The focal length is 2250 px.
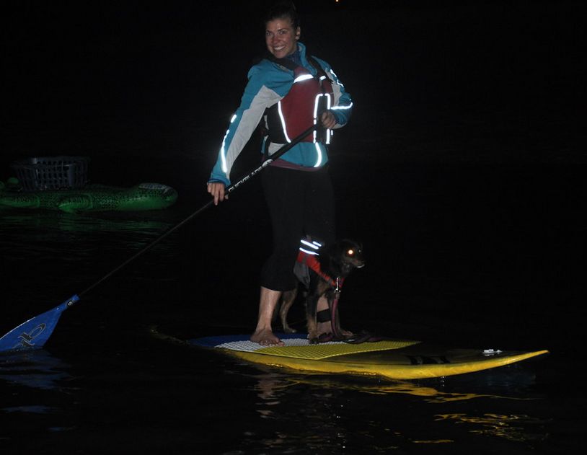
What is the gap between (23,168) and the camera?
96.9 feet

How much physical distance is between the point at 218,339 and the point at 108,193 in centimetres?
1494

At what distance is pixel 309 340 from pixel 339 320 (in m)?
0.92

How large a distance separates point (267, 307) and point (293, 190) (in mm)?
877

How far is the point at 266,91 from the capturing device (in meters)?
12.6

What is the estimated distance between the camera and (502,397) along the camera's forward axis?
1146 centimetres

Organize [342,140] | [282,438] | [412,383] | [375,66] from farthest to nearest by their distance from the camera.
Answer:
[375,66], [342,140], [412,383], [282,438]

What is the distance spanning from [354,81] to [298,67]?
53.1m

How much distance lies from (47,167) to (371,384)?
18.3 meters

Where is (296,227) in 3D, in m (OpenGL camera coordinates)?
(0.02, 0.00, -13.21)

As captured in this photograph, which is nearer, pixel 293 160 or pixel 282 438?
pixel 282 438

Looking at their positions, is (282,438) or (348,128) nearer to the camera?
(282,438)

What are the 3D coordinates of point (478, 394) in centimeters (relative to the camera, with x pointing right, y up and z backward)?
(96, -86, -1162)

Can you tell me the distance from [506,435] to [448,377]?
2232 mm

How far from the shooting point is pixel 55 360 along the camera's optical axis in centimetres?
1302

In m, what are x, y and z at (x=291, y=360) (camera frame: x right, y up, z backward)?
(-0.01, -0.75, -12.76)

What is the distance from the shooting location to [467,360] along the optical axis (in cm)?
1234

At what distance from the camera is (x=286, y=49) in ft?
41.9

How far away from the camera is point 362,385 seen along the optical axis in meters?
12.0

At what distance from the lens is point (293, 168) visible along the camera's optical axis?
13078mm

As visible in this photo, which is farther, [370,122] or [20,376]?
[370,122]

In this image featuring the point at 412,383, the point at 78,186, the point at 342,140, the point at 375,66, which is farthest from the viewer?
the point at 375,66

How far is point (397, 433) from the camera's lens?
1020cm
